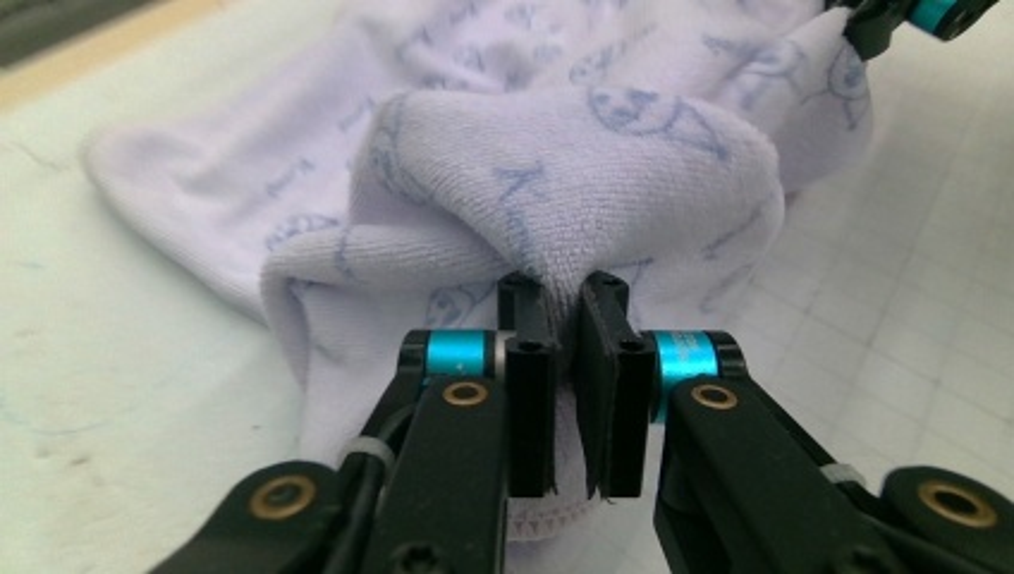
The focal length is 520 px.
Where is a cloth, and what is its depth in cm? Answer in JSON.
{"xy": [565, 137], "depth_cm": 12.6}
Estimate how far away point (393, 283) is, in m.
0.134
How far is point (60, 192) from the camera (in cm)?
24.3
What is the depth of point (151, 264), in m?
0.219
